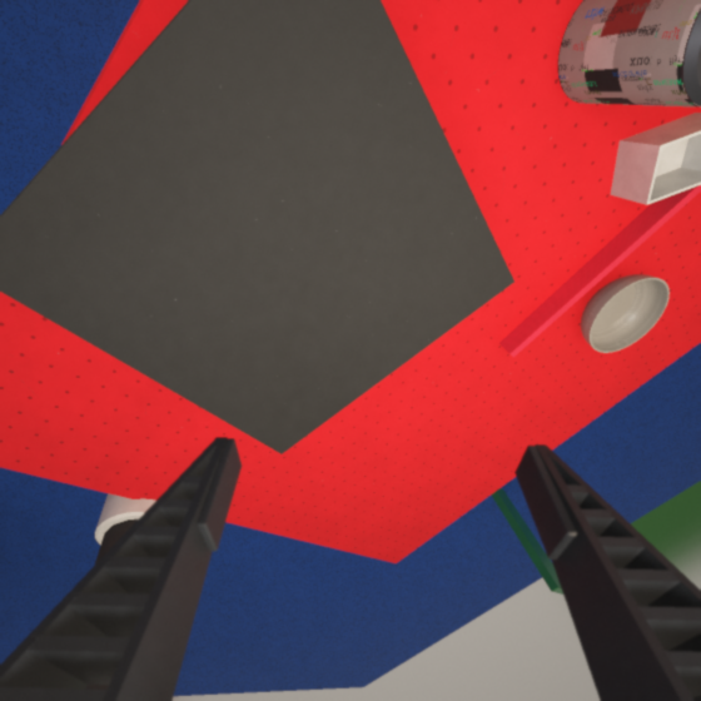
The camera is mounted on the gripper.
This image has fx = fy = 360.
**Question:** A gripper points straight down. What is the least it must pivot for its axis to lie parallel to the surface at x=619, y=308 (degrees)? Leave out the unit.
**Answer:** 89

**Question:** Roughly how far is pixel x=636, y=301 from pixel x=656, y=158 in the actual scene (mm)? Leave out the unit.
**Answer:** 196

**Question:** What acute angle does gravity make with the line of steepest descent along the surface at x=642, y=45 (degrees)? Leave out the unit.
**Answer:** 0

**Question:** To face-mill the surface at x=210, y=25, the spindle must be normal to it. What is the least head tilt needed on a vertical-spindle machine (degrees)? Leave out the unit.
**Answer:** 0

